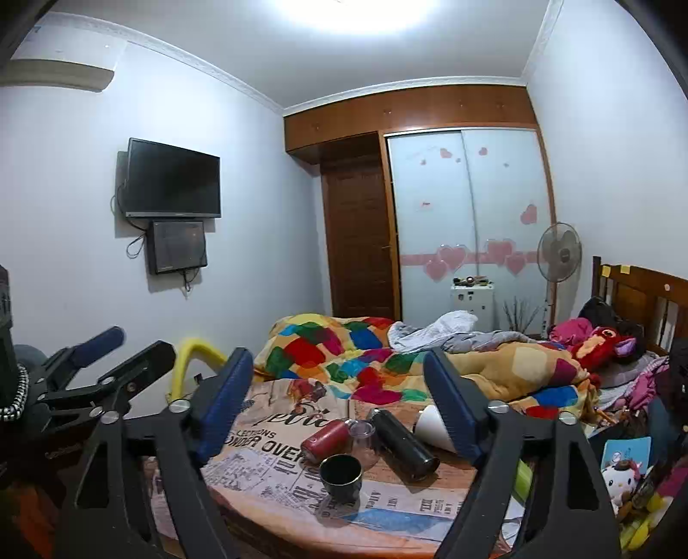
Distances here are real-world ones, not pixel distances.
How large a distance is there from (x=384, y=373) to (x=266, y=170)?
2.05 m

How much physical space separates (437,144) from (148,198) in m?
2.24

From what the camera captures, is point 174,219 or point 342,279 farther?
point 342,279

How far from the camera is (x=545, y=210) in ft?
5.61

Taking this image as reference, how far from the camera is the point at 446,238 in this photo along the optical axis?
2135 mm

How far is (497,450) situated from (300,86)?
2.70m

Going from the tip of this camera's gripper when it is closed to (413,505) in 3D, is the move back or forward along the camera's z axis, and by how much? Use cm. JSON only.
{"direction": "forward", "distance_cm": 19.5}

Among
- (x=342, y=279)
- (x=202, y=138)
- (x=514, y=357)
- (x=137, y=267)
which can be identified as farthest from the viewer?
(x=342, y=279)

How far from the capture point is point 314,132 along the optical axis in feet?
7.76

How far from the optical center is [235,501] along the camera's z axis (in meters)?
0.35

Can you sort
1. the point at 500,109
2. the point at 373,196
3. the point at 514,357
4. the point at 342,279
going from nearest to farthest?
the point at 514,357 < the point at 500,109 < the point at 373,196 < the point at 342,279

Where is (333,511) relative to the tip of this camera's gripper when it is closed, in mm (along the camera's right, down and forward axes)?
(-4, 357, 209)

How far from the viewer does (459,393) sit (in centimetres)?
9.9

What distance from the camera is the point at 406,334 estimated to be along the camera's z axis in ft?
4.15

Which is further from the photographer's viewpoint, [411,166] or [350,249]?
[350,249]

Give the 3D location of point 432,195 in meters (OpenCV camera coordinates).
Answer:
(0.842, -0.775, 2.118)

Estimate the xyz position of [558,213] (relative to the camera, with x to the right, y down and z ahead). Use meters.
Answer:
(1.907, -0.612, 1.617)

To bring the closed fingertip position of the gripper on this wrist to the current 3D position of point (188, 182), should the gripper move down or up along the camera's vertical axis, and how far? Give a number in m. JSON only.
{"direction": "up", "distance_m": 0.654}

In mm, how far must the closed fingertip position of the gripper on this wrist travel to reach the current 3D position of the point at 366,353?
1075

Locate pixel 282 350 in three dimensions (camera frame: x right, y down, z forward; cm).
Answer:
(-22.1, 27.5, 108.1)

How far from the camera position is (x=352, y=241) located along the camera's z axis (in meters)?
3.10

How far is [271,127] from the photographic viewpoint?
2.25 meters

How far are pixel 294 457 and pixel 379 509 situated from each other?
23.1 centimetres

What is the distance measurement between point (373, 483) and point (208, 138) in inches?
81.34

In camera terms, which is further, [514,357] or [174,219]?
[174,219]

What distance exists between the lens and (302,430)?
585mm

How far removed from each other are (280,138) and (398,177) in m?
1.28
